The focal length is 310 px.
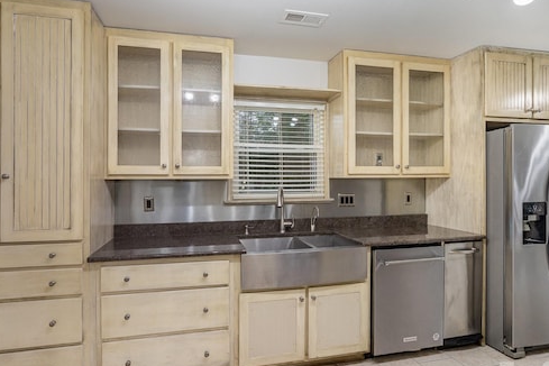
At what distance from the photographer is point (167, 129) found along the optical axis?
219 cm

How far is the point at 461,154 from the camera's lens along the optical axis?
2760 millimetres

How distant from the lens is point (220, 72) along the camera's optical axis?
2.33 metres

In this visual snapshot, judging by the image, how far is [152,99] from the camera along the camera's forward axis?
225cm

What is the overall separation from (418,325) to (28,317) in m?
2.60

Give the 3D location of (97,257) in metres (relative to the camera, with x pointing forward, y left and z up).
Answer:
(1.76, 1.05, -0.44)

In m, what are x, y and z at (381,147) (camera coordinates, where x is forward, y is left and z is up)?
(2.87, -0.96, 0.32)

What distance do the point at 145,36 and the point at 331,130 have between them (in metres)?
1.68

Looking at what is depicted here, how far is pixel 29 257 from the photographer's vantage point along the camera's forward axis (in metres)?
1.69

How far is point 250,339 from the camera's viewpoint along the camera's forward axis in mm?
2039

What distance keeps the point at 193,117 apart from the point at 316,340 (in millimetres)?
1856

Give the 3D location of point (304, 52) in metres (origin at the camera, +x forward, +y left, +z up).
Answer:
(2.67, -0.25, 1.11)

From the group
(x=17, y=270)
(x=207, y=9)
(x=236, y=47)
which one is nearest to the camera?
(x=17, y=270)

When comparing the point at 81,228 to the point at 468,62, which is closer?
the point at 81,228

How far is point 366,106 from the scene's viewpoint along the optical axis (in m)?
2.84

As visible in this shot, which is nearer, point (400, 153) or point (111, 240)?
point (111, 240)

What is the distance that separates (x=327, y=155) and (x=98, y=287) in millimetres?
2077

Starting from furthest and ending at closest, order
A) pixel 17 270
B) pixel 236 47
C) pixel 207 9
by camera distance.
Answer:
pixel 236 47
pixel 207 9
pixel 17 270

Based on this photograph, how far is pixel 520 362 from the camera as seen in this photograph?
7.81 ft

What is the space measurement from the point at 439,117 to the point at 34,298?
334 centimetres

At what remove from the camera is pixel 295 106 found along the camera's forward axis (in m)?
2.81

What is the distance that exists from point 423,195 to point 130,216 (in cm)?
274
